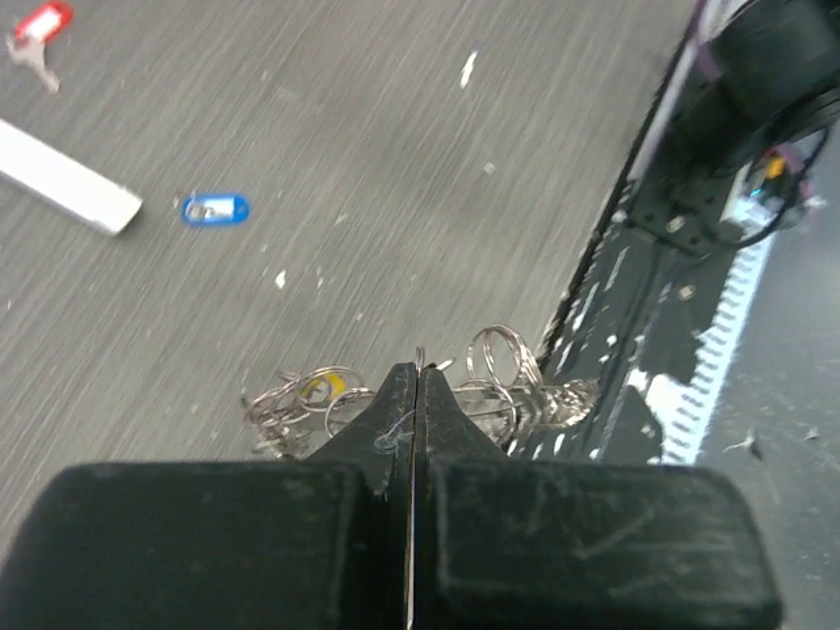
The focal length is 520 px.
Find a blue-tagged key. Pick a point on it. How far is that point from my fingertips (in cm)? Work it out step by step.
Where the fingertips would meet: pixel (412, 375), depth ≈ 14.9 cm
Blue-tagged key: pixel (217, 209), depth ≈ 37.8 cm
Forward = object depth - fingertip depth = 37.8 - 14.9 = 22.9 cm
Right of the fingertips ≈ -14.8 cm
Down from the fingertips ≈ -9.7 cm
Straight-line distance = sqrt(forward^2 + right^2 + down^2) = sqrt(22.9^2 + (-14.8)^2 + (-9.7)^2) = 28.9 cm
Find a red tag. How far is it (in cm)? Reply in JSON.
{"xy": [33, 29], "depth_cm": 39.5}
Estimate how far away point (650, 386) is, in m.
0.38
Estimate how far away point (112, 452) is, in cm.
33.5
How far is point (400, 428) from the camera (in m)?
0.10
